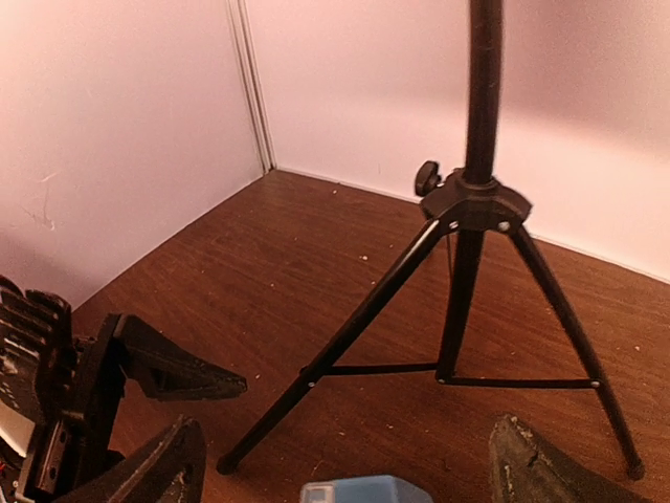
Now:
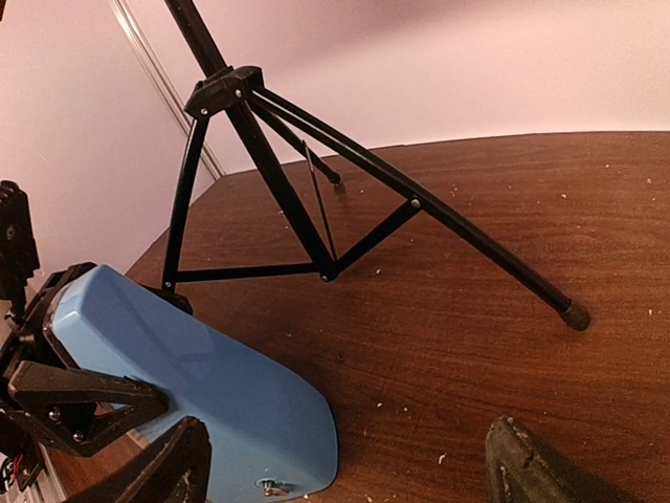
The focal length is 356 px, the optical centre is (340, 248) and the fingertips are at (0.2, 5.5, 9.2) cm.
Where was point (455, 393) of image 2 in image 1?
out of view
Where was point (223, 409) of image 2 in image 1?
out of view
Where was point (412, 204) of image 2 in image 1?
[592, 384]
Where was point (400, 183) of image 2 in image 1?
[590, 361]
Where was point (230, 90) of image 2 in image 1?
[496, 218]
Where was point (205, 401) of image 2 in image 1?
out of view
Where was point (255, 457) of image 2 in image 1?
out of view
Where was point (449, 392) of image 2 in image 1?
out of view
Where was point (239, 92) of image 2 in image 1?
[506, 225]
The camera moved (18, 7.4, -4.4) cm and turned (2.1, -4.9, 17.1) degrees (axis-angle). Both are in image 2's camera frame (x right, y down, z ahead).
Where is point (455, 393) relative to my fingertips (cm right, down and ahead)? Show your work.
Same point in image 1: out of view, so can't triangulate
Depth ≈ 23.6 cm
Right of the camera ≈ 8.4 cm
Down from the camera ≈ 10.5 cm
From the fingertips = (right, down, depth) - fingertips = (8.4, 10.5, 23.6) - (0.2, 5.5, 9.2) = (8.2, 5.0, 14.4) cm
Between the fingers? no
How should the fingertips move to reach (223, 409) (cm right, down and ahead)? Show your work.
Same point in image 1: out of view, so can't triangulate
Depth ≈ 17.0 cm
Right of the camera ≈ -6.3 cm
Down from the camera ≈ 8.6 cm
From the fingertips = (right, down, depth) - fingertips = (-6.3, 8.6, 17.0) - (0.2, 5.5, 9.2) = (-6.5, 3.1, 7.8) cm
Between the fingers? no
